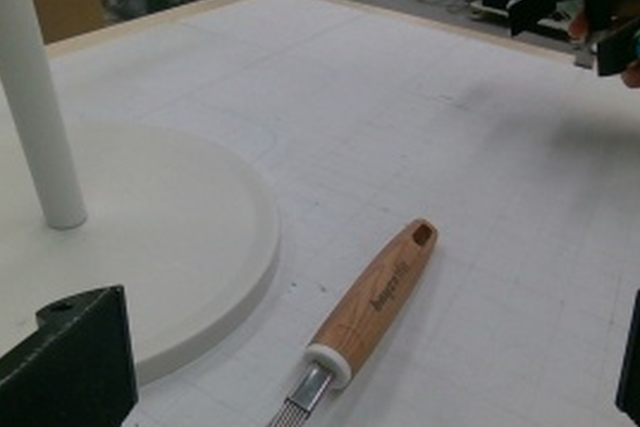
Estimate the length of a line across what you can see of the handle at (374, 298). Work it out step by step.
Physical size ≈ 2.2 cm
Edge pixels: (353, 283), (395, 314)
Size in pixels = sqrt((395 - 353)^2 + (314 - 283)^2) = 52 px
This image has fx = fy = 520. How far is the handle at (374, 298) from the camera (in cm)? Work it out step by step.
Depth = focal length * physical size / size in pixels = 520 * 2.2 / 52 = 22.0 cm
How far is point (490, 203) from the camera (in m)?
0.329
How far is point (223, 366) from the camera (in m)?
0.211
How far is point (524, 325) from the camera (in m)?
0.247
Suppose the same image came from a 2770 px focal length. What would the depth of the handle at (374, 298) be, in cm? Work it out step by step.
Depth = focal length * physical size / size in pixels = 2770 * 2.2 / 52 = 117.2 cm
